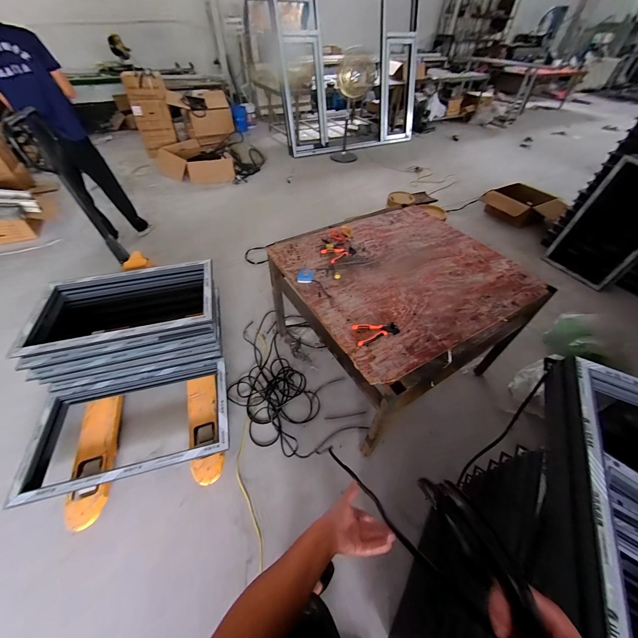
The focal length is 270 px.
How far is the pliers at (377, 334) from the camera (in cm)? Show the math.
Edge pixels: (357, 344), (400, 330)
Physical span across the line of sight ≈ 16.9 cm
Span in the image = √((400 - 357)² + (344 - 330)²) = 45 px
Depth = focal length · physical span / span in the image = 270 · 16.9 / 45 = 101.4 cm
